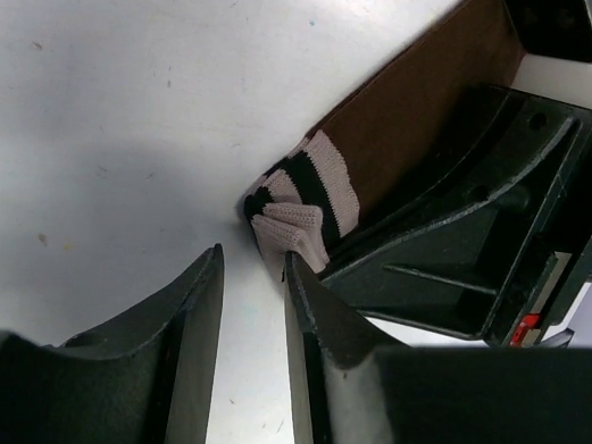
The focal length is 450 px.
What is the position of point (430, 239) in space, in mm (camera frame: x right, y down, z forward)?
(54, 7, 182)

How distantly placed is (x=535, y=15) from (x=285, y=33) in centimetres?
11.6

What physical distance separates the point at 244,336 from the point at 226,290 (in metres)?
0.031

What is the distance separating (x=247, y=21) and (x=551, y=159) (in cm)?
12.3

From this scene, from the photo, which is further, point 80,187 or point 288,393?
point 288,393

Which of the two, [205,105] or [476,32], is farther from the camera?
[476,32]

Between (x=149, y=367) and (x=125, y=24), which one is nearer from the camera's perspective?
(x=149, y=367)

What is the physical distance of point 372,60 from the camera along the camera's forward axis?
0.558 ft

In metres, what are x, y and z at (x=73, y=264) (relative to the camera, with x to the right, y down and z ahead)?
(-0.065, 0.012, 0.127)

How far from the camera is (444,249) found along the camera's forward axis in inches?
7.37

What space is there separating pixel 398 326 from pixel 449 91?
14.6 cm

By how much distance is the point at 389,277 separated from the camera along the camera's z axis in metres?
0.186

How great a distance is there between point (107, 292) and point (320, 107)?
0.098 meters

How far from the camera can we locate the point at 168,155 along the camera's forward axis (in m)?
0.132

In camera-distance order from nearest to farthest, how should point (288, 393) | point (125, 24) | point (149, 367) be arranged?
point (149, 367) < point (125, 24) < point (288, 393)

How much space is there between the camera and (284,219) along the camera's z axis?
0.161 meters

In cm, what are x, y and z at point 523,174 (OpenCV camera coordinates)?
(8.4, -1.8, 16.7)

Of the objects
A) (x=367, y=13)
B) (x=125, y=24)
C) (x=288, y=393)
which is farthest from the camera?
(x=288, y=393)

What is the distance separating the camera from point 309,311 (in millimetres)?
92

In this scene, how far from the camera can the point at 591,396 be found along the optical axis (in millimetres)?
33

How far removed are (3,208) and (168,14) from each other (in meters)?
0.066

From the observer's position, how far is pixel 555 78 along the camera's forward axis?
0.639 feet

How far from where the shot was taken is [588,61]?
0.592ft
